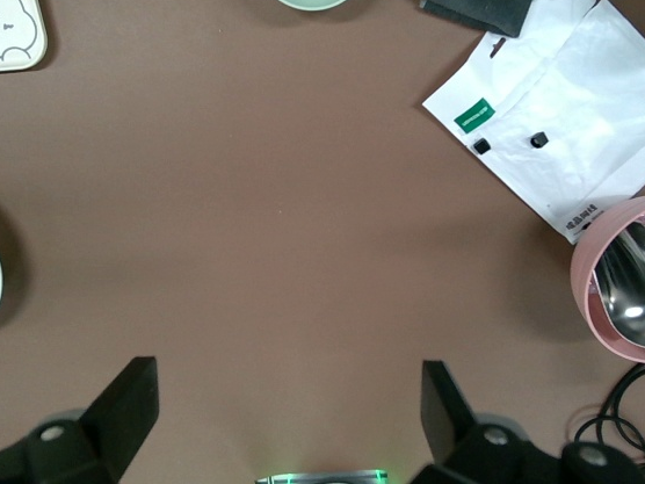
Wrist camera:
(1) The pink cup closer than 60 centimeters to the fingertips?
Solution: yes
